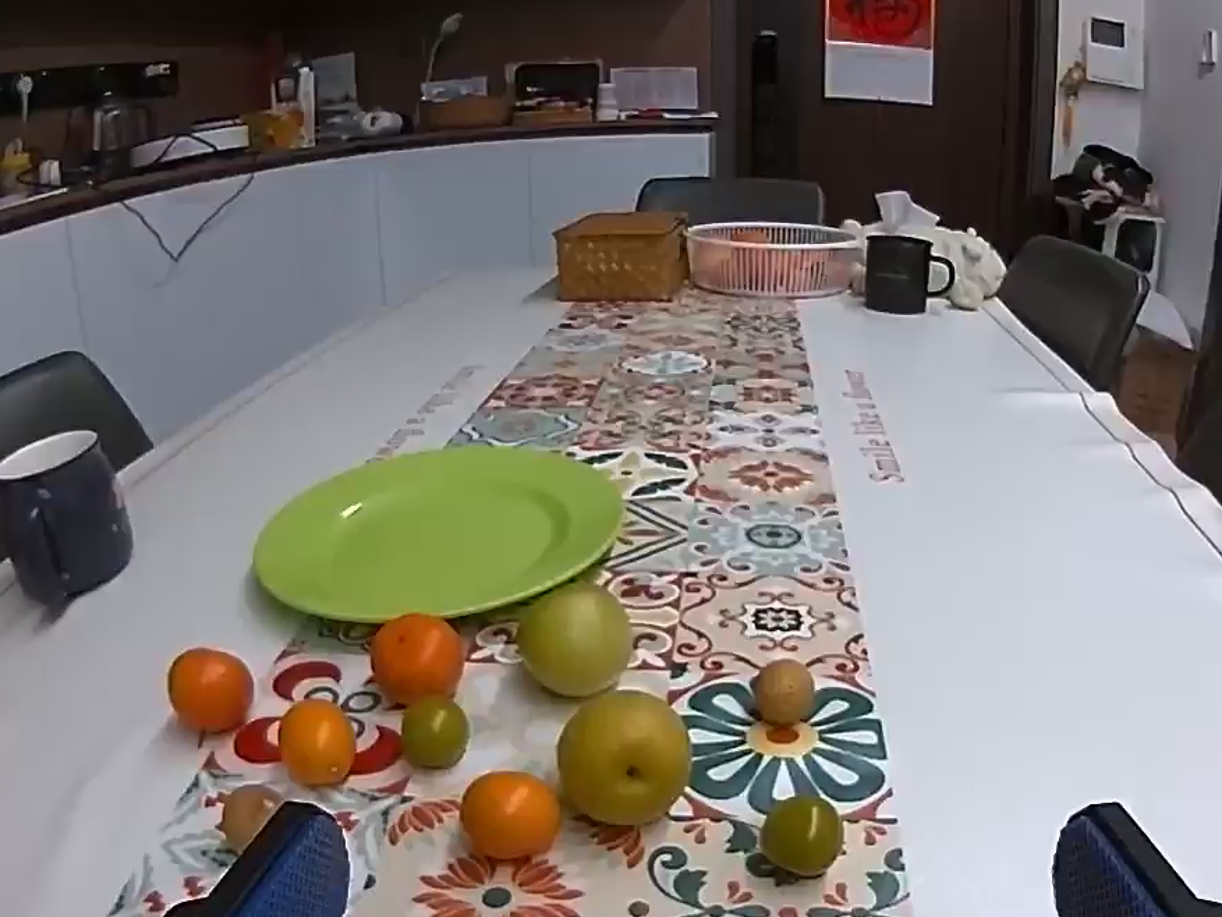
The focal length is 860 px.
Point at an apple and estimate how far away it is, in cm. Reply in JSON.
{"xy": [622, 747], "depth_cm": 28.8}
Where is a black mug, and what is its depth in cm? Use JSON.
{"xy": [64, 520], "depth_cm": 41.8}
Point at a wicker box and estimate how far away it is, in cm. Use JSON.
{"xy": [606, 257], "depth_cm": 108.9}
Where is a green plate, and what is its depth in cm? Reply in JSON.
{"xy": [452, 533], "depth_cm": 50.4}
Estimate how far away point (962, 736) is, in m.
0.352
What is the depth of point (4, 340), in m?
0.889
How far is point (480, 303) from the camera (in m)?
1.123
